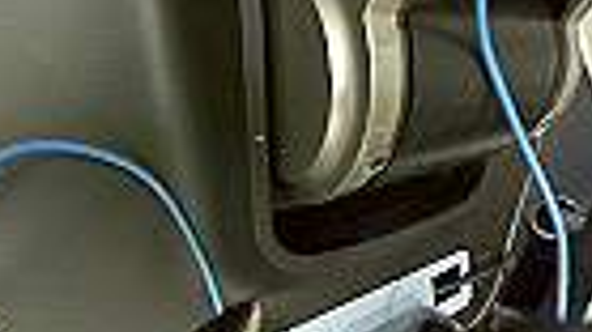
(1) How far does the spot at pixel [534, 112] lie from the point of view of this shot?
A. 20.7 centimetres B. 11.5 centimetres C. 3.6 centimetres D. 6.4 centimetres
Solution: A.
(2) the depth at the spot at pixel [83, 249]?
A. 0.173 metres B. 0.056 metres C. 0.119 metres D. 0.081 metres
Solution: A.
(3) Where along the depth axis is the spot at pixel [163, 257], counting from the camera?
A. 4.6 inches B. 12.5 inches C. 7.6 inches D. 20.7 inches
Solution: C.
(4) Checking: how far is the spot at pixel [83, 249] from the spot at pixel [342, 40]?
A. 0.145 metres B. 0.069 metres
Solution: A.
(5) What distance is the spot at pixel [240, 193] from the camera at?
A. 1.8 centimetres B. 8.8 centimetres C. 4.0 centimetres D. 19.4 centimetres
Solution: D.
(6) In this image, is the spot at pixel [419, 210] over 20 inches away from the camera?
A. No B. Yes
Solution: A.
